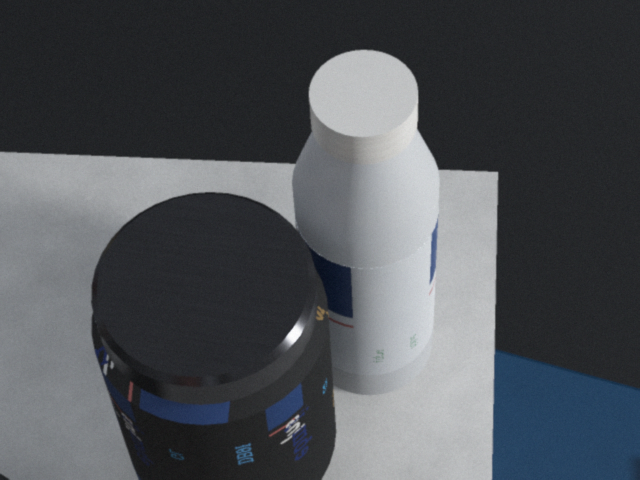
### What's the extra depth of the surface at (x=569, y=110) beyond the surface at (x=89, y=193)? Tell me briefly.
337 mm more distance.

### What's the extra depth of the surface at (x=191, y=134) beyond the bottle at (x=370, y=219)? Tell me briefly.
633 mm more distance.

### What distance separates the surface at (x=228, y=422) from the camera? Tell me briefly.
449 mm.

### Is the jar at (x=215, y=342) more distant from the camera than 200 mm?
yes

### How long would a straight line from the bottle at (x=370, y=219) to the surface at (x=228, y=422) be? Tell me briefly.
Around 71 mm.

